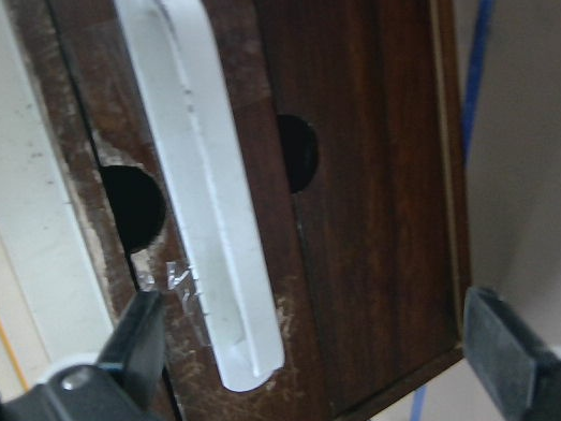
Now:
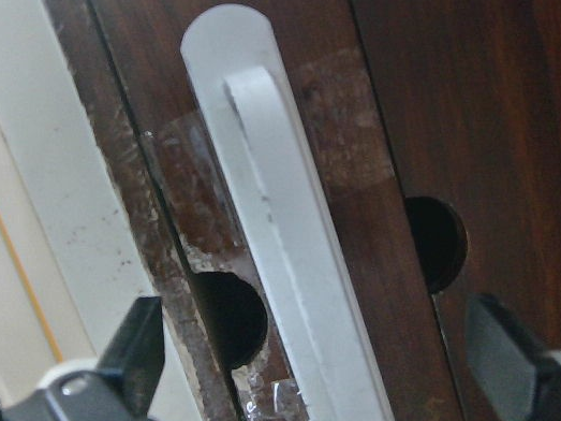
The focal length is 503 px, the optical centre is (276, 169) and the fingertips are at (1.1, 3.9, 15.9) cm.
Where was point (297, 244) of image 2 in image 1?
[212, 132]
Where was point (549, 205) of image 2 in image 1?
[375, 129]
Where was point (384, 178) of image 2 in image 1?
[263, 97]
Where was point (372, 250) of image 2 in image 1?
[252, 155]
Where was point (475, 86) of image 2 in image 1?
[331, 31]
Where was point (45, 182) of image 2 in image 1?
out of view
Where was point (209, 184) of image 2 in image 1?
[122, 86]
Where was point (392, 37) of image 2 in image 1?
out of view
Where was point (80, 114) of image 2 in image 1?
out of view
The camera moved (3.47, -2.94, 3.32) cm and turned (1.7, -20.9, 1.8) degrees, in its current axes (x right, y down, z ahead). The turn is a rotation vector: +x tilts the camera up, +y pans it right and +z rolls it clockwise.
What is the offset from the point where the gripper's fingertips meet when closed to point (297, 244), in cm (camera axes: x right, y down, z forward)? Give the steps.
In image 1: (212, 132)
Lens distortion: small
With the camera's turn undone = (212, 132) rotated by (-1.7, 20.9, -1.8) degrees = (397, 146)
Parallax in x = 397 - 297 = 100 px
Pixels from centre = 397 - 276 = 121 px
Depth = (focal length · move right - pixels from centre · move ahead) / parallax = (503 · 3.47 - 121 · 3.32) / 100 = (1745.41 - 401.72) / 100 = 1343.69 / 100 = 13.4 cm
Right of the camera = (x - centre x) · depth / focal length = (297 - 276) · 13.4 / 503 = 0.6 cm
Down from the camera = (y - centre y) · depth / focal length = (244 - 169) · 13.4 / 503 = 2.0 cm
Offset = (right, down, depth) - fingertips = (0.6, 2.0, 13.4) - (1.1, 3.9, 15.9) = (-0.5, -1.9, -2.5) cm
Would closing now pinch that exact spot? no
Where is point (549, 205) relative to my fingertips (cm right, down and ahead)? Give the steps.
In image 1: (375, 129)
Lens distortion: small
With the camera's turn undone = (375, 129) rotated by (-1.7, 20.9, -1.8) degrees = (589, 132)
Parallax in y = 132 - 205 = -73 px
Pixels from centre = 132 - 169 = -37 px
Depth = (focal length · move down - pixels from centre · move ahead) / parallax = (503 · (-2.94) - (-37) · 3.32) / (-73) = (-1478.82 - (-122.84)) / (-73) = -1355.98 / (-73) = 18.6 cm
Right of the camera = (x - centre x) · depth / focal length = (549 - 276) · 18.6 / 503 = 10.1 cm
Down from the camera = (y - centre y) · depth / focal length = (205 - 169) · 18.6 / 503 = 1.3 cm
Offset = (right, down, depth) - fingertips = (10.1, 1.3, 18.6) - (1.1, 3.9, 15.9) = (9.0, -2.6, 2.7) cm
Would closing now pinch that exact spot? no
